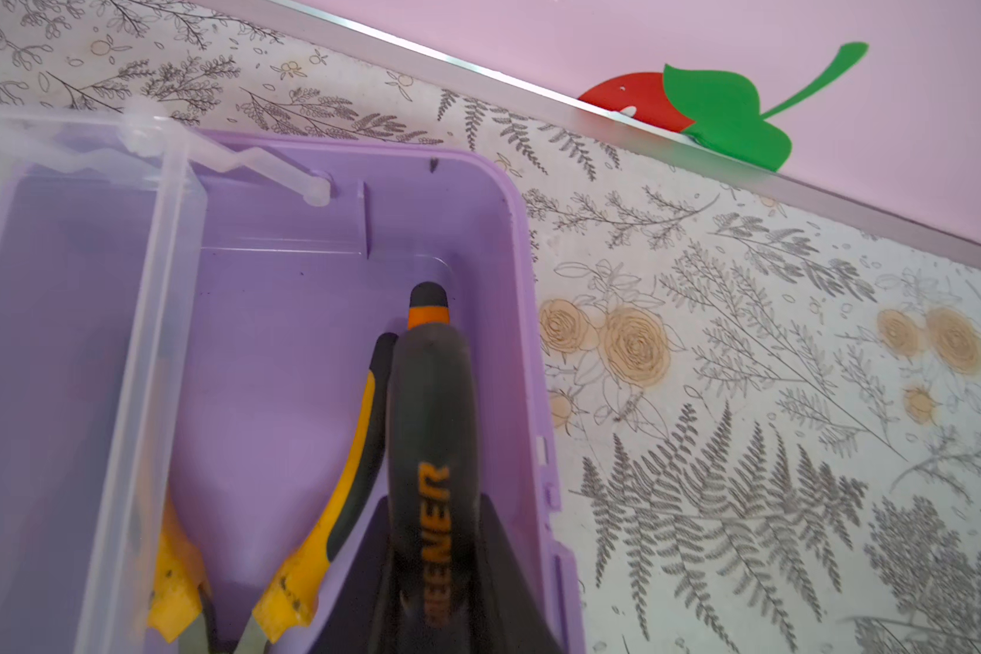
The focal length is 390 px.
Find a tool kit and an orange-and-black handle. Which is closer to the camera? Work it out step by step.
Tool kit: pixel (233, 456), depth ≈ 15.9 cm
Orange-and-black handle: pixel (428, 485), depth ≈ 6.3 cm
Comparison: 6.3 < 15.9
Closer to the camera: orange-and-black handle
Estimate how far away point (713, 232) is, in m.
0.23
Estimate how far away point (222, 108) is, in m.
0.21
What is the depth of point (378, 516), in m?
0.08
